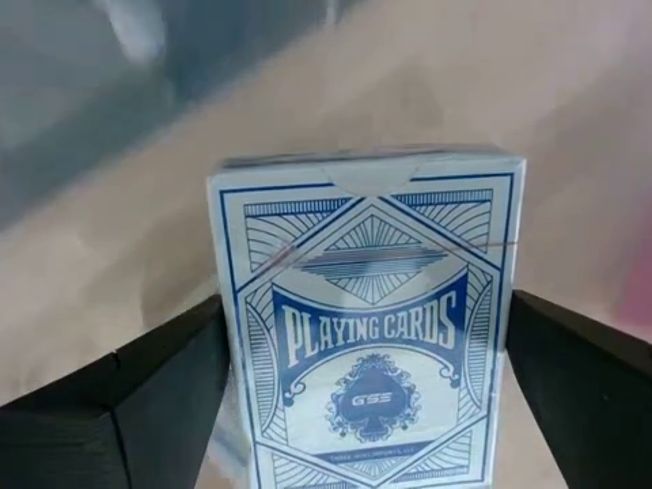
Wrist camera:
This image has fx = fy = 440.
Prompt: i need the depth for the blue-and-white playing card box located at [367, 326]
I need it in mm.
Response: 96mm.

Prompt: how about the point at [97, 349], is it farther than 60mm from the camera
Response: Yes.

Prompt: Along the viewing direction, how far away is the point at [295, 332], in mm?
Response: 95mm.

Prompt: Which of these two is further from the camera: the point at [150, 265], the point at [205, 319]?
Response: The point at [150, 265].

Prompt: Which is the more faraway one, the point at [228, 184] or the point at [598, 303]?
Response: The point at [598, 303].

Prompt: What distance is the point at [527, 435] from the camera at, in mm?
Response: 165mm.

